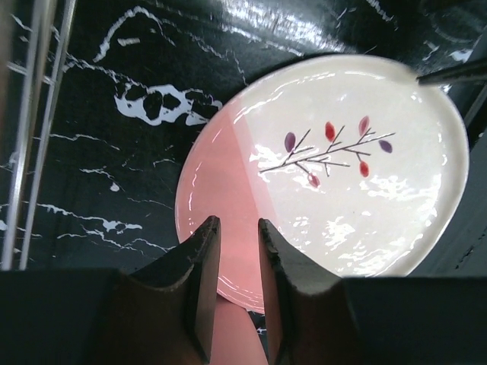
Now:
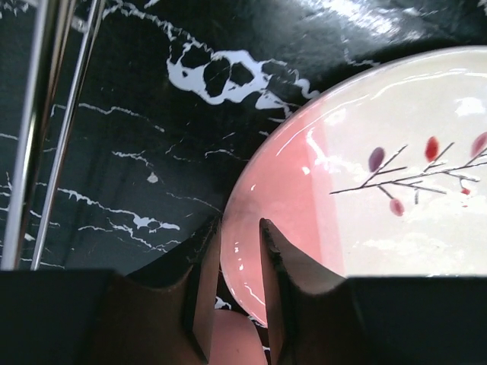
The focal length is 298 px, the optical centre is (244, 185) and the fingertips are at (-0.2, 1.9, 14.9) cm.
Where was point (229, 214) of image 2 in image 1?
[178, 209]
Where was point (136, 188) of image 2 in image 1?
[102, 197]
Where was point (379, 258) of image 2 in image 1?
[309, 226]
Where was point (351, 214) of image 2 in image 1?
[279, 188]
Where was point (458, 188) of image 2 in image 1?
[357, 162]
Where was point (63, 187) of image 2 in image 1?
[42, 202]
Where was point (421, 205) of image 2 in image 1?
[332, 177]
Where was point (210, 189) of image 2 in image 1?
[161, 191]
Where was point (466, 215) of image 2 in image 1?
[368, 184]
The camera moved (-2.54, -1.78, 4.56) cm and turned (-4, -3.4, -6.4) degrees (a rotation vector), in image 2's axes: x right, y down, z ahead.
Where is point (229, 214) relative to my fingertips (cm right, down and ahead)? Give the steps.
Match in image 1: (178, 209)
Lens distortion: small
Without the rotation = (178, 209) rotated by (4, 3.4, 6.4) degrees = (195, 182)
Parallax in x = 195 − 229 = -34 px
Pixels from centre = 195 − 244 = -49 px
Depth = (focal length × move right − pixels from centre × move ahead) / parallax = (298 × (-2.54) − (-49) × 4.56) / (-34) = (-756.92 − (-223.44)) / (-34) = -533.48 / (-34) = 15.7 cm
Right of the camera = (x − centre x) × depth / focal length = (229 − 244) × 15.7 / 298 = -0.8 cm
Down from the camera = (y − centre y) × depth / focal length = (214 − 185) × 15.7 / 298 = 1.5 cm
Offset = (right, down, depth) − fingertips = (-0.8, 1.5, 15.7) − (-0.2, 1.9, 14.9) = (-0.6, -0.4, 0.8) cm
Between the fingers? maybe
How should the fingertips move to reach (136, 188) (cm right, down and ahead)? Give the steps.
Match in image 1: (102, 197)
Lens distortion: small
Without the rotation = (102, 197) rotated by (4, 3.4, 6.4) degrees = (124, 162)
Parallax in y = 162 − 188 = -26 px
Pixels from centre = 162 − 185 = -23 px
Depth = (focal length × move down − pixels from centre × move ahead) / parallax = (298 × (-1.78) − (-23) × 4.56) / (-26) = (-530.44 − (-104.88)) / (-26) = -425.56 / (-26) = 16.4 cm
Right of the camera = (x − centre x) × depth / focal length = (136 − 244) × 16.4 / 298 = -5.9 cm
Down from the camera = (y − centre y) × depth / focal length = (188 − 185) × 16.4 / 298 = 0.2 cm
Offset = (right, down, depth) − fingertips = (-5.9, 0.2, 16.4) − (-0.2, 1.9, 14.9) = (-5.7, -1.7, 1.5) cm
Between the fingers? no
